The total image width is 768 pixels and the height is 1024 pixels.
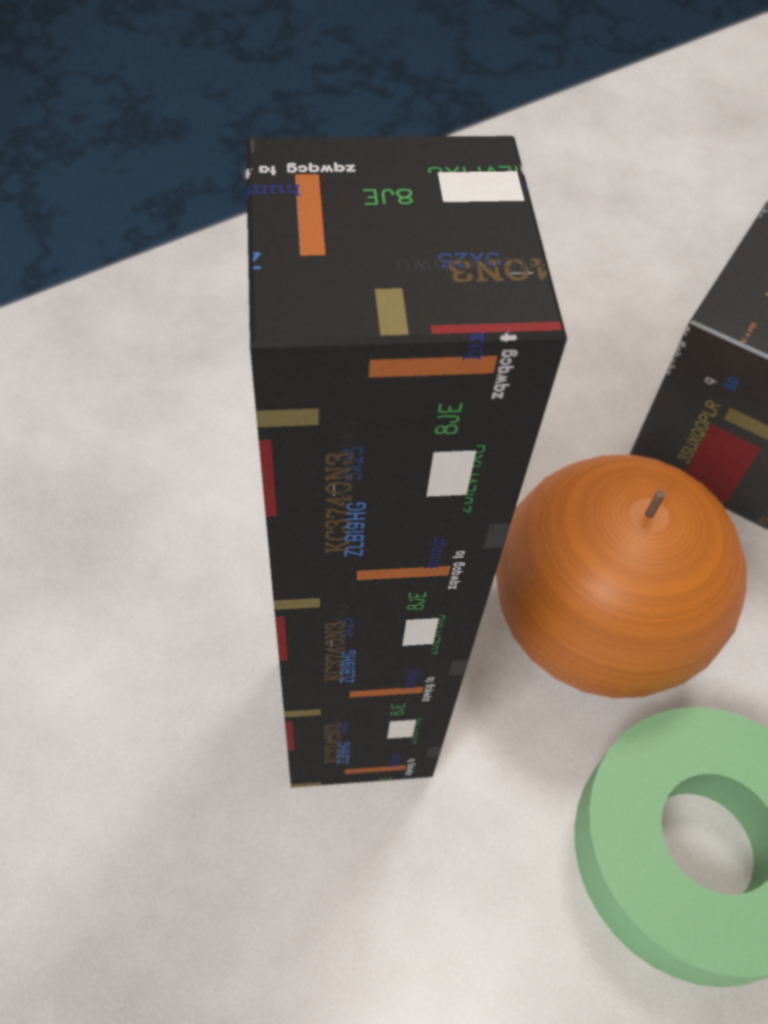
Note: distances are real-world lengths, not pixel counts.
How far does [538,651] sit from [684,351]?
4.19 inches

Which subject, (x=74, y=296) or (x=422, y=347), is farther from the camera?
(x=74, y=296)

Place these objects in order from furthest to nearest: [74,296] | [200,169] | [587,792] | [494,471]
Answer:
[200,169], [74,296], [587,792], [494,471]

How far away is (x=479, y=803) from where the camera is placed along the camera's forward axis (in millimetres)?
278

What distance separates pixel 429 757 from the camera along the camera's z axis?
0.265 metres

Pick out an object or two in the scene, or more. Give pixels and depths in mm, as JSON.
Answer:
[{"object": "box", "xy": [390, 425], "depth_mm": 138}]

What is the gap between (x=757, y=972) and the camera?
0.240 meters

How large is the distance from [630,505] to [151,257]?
0.772 feet

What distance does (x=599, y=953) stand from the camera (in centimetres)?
25.8

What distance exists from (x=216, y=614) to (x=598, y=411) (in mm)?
162

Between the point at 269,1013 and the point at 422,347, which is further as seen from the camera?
the point at 269,1013

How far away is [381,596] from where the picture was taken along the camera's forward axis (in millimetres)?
183

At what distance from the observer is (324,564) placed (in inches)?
6.71

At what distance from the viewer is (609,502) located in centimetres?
25.9

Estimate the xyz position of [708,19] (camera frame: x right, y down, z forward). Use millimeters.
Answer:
(686, -1041, 2023)

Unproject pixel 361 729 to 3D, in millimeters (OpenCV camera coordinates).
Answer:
(-6, 55, 242)

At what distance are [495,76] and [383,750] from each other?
186.7cm

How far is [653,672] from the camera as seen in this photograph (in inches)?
10.19
